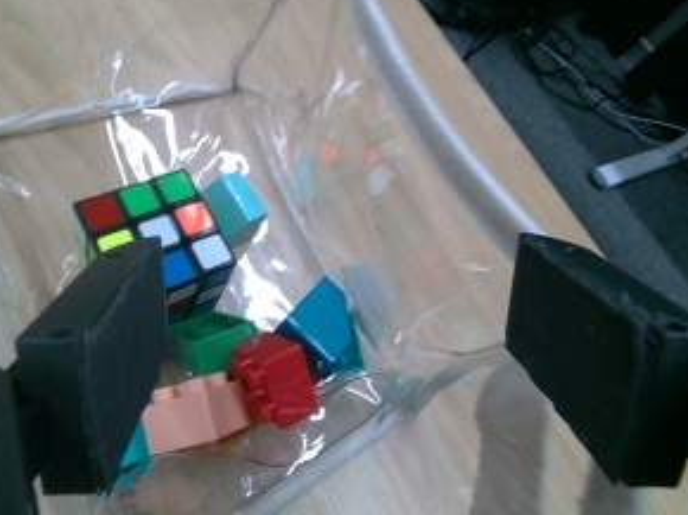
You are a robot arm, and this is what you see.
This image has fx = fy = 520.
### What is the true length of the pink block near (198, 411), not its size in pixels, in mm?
39 mm.

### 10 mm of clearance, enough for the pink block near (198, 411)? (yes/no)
No.

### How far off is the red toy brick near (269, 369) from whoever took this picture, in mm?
215 mm.

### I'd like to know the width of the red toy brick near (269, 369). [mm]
30 mm.

